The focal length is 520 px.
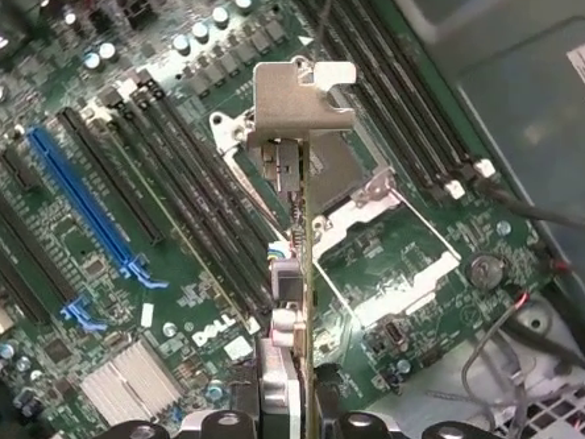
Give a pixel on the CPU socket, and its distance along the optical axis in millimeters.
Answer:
(381,227), 305 millimeters

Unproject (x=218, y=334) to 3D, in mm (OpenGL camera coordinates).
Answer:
(-44, -67, -300)

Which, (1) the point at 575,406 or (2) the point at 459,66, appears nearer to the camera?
(2) the point at 459,66

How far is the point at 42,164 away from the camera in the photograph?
0.282 metres

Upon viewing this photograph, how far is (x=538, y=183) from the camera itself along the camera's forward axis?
286 millimetres

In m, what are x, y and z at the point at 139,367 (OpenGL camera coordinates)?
(-0.086, -0.083, -0.285)

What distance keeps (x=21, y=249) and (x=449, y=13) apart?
25.9 centimetres

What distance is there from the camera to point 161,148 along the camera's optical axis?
28.8cm

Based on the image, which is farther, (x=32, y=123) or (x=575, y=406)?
(x=575, y=406)

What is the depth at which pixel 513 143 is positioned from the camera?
28.3 cm

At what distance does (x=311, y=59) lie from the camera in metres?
0.294

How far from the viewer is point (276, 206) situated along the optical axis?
0.297 metres

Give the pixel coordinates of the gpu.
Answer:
(291, 249)

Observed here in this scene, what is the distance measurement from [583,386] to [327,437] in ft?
0.889

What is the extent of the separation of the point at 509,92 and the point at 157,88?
0.587 ft

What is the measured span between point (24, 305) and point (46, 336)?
0.080 ft

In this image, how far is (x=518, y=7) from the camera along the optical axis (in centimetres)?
21.4

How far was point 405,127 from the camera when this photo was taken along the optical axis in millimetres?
299
